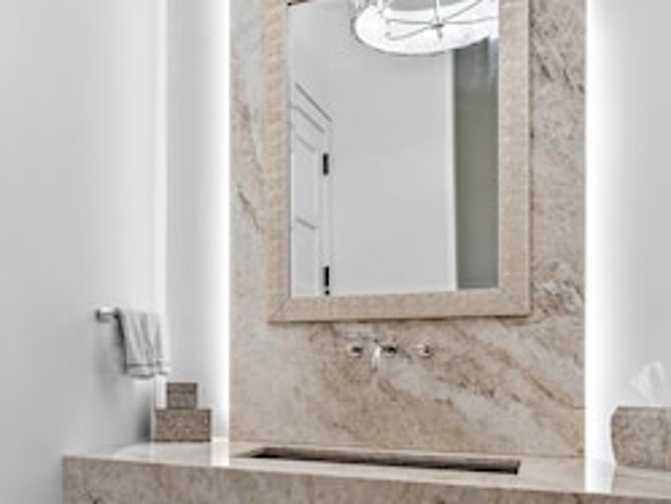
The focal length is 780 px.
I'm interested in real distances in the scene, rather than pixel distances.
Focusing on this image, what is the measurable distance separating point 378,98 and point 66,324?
1.06 meters

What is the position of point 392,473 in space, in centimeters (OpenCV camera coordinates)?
(12, 50, 174)

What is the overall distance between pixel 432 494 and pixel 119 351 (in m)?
1.01

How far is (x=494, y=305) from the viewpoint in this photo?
214 cm

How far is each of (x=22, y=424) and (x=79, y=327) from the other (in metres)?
0.34

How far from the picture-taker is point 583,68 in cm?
219

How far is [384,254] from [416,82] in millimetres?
468

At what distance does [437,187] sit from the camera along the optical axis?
7.32 feet

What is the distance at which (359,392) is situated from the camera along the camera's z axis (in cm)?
221

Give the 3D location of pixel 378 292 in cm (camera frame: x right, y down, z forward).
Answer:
(10, 12, 223)

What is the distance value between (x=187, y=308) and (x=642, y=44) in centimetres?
138

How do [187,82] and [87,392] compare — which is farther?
[187,82]

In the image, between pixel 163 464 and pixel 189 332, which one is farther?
pixel 189 332

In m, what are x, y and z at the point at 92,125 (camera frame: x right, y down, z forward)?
(-0.68, -0.34, 2.13)

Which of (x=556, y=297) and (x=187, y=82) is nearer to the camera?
(x=556, y=297)

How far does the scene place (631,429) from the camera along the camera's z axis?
1.84 m

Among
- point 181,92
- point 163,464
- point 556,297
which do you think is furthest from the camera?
point 181,92

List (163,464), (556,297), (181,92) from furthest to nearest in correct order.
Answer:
(181,92) > (556,297) > (163,464)

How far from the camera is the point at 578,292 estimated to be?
212 cm

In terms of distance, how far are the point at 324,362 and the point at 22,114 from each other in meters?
1.05

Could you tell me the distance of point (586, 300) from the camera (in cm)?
213

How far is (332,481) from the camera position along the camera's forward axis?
1.67m

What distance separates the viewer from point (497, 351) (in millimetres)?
2140
